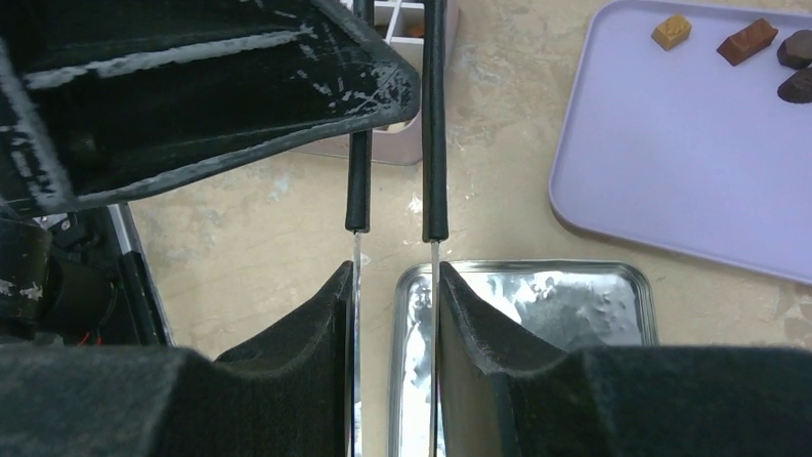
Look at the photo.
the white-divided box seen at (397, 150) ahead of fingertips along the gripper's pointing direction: 8 in.
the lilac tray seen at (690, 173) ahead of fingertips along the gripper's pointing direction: 6 in.
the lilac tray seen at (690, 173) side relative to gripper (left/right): Right.
